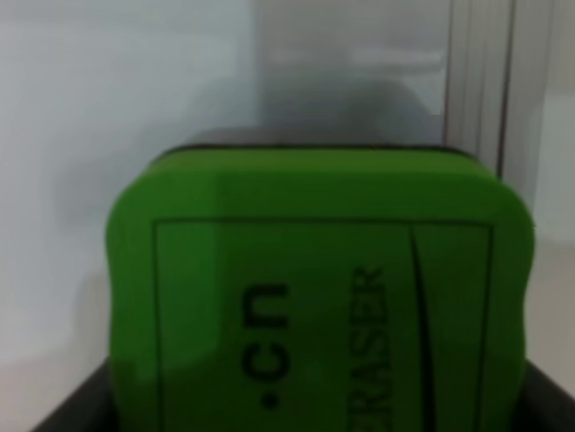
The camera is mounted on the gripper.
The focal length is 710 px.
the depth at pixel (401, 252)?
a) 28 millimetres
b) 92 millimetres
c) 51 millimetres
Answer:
b
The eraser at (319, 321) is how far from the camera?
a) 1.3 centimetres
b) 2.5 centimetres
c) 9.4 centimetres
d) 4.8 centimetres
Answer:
c
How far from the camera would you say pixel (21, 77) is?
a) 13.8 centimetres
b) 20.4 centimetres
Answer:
a
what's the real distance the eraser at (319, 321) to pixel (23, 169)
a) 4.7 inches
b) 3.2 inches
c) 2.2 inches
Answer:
b
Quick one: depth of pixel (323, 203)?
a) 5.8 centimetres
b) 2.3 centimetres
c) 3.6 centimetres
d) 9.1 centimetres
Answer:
d
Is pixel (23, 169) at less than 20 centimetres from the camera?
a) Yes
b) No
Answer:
a
